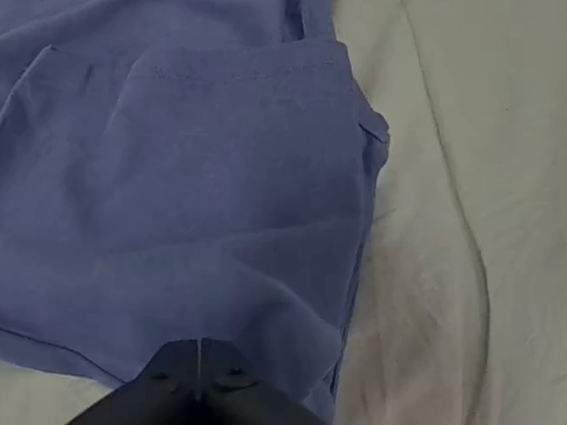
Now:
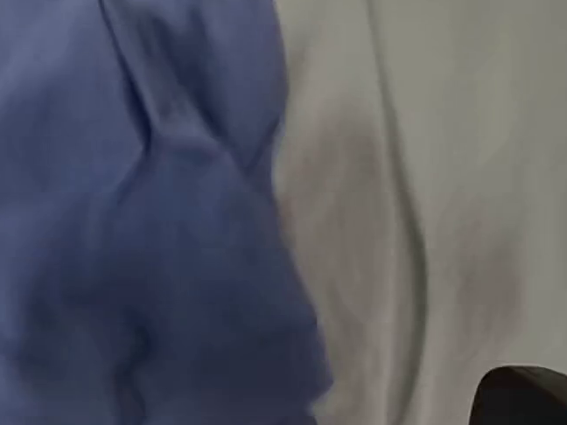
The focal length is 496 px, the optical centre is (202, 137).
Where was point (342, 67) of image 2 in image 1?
[404, 114]
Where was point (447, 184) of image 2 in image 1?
[497, 207]
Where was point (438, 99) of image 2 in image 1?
[485, 139]
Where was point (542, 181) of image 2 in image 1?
out of view
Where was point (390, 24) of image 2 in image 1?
[441, 79]
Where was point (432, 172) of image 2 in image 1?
[485, 197]
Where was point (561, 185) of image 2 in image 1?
out of view
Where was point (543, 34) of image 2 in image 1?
out of view
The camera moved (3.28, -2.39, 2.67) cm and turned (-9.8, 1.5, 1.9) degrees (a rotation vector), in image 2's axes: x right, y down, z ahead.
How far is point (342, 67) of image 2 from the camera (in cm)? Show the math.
Same point in image 1: (404, 114)
Lens distortion: too large to triangulate
Estimated depth: about 19.5 cm
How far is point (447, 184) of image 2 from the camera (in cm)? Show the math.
Same point in image 1: (497, 207)
Lens distortion: too large to triangulate
Estimated depth: about 16.5 cm
